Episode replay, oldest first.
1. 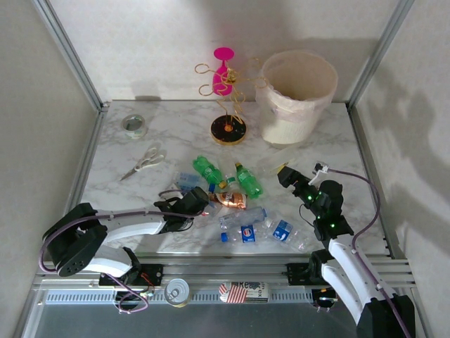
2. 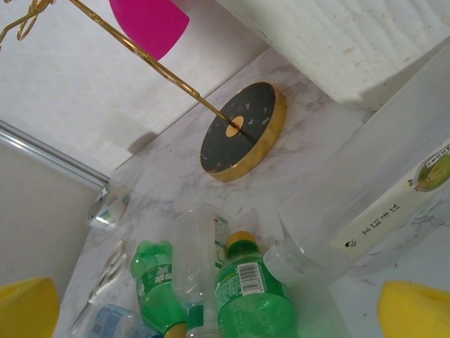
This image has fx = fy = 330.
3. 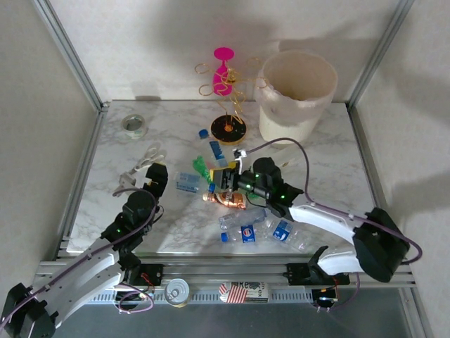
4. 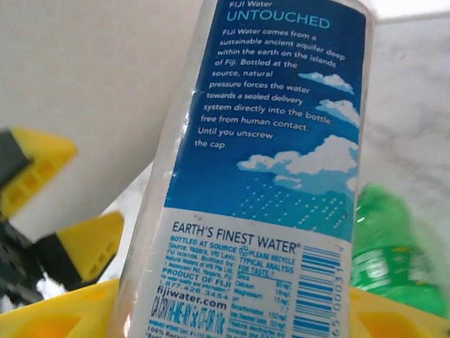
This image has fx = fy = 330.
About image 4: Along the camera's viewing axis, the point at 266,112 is 7.0 centimetres out.
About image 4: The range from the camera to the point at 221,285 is 6.1 centimetres.
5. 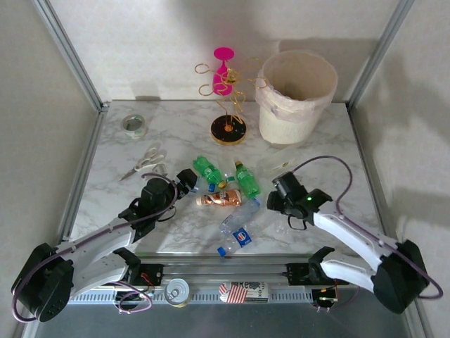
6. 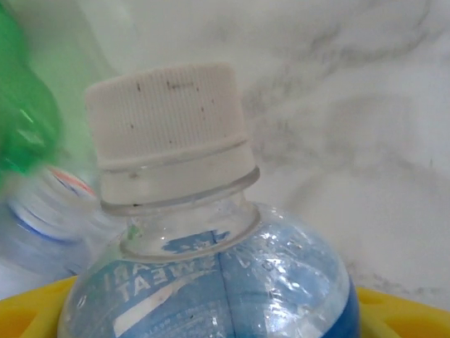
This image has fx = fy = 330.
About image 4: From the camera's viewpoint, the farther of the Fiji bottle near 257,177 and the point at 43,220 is the point at 43,220.
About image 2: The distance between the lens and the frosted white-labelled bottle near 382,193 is 21.1 centimetres.
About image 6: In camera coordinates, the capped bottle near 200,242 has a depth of 6.9 centimetres.
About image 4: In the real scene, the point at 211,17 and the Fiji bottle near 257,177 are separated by 4.4 centimetres, point to point.
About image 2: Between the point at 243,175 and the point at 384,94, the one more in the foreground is the point at 384,94.
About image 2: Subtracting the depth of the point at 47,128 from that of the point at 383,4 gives -61.6 centimetres.
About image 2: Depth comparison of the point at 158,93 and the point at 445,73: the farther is the point at 158,93.
